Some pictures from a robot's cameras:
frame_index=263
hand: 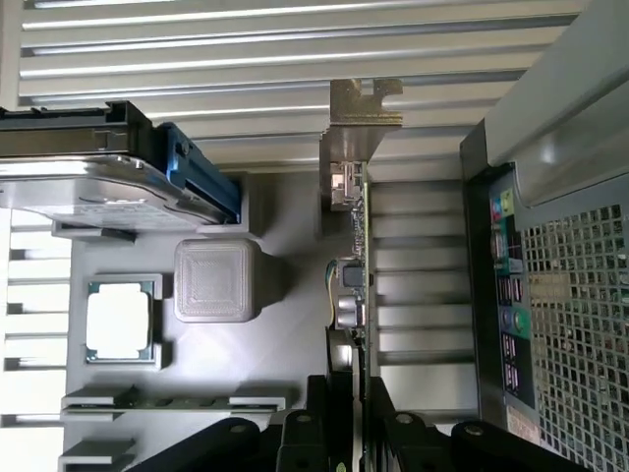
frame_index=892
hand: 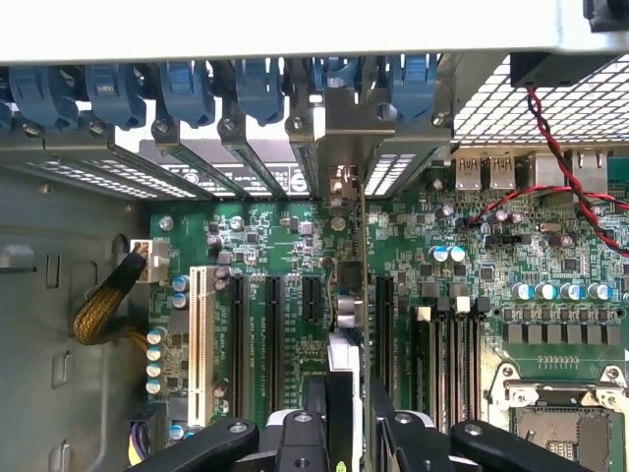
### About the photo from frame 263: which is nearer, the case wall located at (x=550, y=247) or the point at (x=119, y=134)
I'd say the point at (x=119, y=134).

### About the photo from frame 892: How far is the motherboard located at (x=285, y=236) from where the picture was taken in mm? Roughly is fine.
Estimated at 223 mm.

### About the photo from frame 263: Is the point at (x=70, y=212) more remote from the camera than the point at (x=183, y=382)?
No.

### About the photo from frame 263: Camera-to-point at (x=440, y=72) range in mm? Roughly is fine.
283 mm, roughly.

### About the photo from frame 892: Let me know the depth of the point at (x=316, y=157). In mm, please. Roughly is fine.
About 134 mm from the camera.

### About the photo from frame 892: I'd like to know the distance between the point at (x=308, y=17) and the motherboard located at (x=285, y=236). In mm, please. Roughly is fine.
Approximately 157 mm.

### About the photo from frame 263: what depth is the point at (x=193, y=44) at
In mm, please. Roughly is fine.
That's 299 mm.

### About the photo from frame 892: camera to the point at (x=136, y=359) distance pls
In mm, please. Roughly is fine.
Roughly 223 mm from the viewpoint.

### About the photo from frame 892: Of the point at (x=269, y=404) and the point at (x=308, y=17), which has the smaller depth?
the point at (x=308, y=17)

